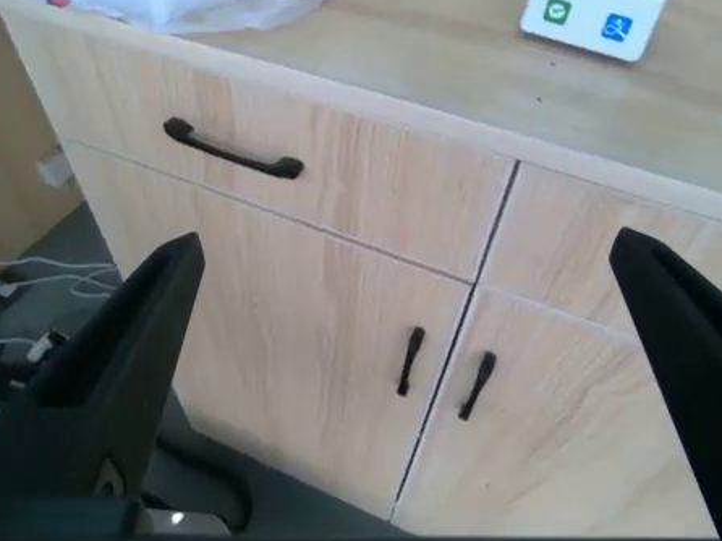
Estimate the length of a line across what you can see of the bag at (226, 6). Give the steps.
Physical size ≈ 18.2 cm
Opposite edges: (57, 6), (319, 6)
Size in pixels = 319 - 57 = 262 px
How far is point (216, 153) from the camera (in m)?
0.42
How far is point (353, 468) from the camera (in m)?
0.92
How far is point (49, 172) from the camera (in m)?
1.41
